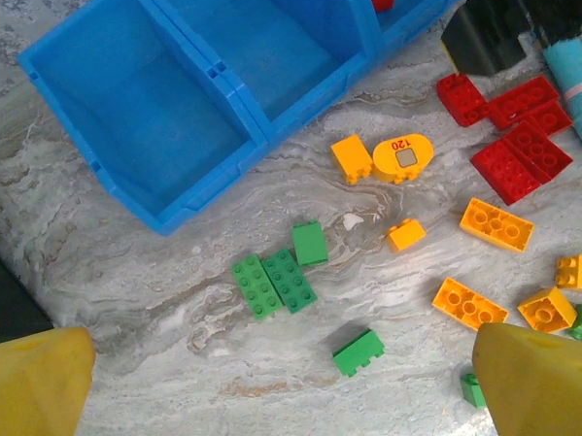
**Question:** The orange-yellow brick at column 458, row 300: nearer than 10 cm to the end effector's fingertips?
A: No B: Yes
**Answer:** A: No

**Question:** If we only count the gripper's forward direction, how far is the yellow brick at column 486, row 221 from the fingertips?
A: 8.2 cm B: 15.0 cm C: 27.4 cm D: 4.5 cm
**Answer:** C: 27.4 cm

**Question:** How far is the yellow brick at column 486, row 221 laterally from where the fingertips are?
A: right 21.0 cm B: left 21.0 cm
**Answer:** A: right 21.0 cm

